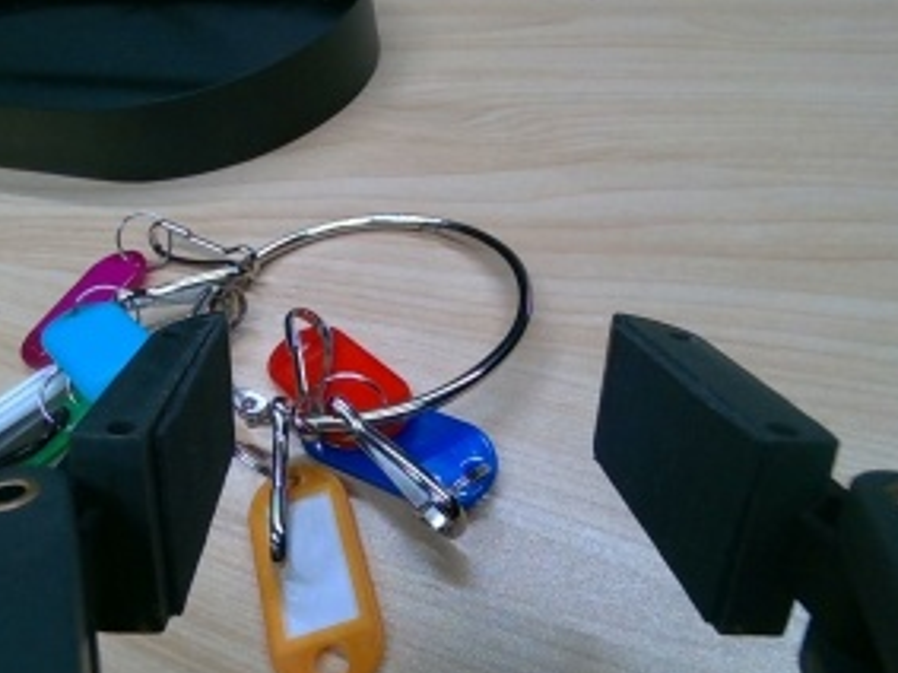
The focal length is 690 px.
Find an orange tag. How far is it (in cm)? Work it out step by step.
Location: (318, 592)
Opposite edges: (261, 596), (366, 570)
Size in the image = √((366 − 261)² + (596 − 570)²) = 108 px
True size ≈ 2.1 cm
Distance from the camera = focal length × true size ÷ size in the image = 690 × 2.1 ÷ 108 = 13.4 cm
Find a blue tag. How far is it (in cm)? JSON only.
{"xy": [93, 334], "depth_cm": 17.1}
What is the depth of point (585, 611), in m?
0.12
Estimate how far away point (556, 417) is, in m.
0.15
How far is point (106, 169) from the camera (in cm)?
25.1
